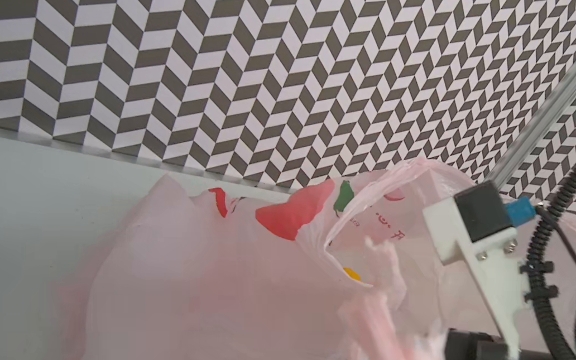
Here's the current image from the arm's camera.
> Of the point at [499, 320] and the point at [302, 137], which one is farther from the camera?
The point at [302, 137]
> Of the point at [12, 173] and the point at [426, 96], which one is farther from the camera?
The point at [426, 96]
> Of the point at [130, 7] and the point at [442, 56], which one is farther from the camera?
The point at [442, 56]
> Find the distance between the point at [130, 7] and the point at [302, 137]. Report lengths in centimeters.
23.3 centimeters
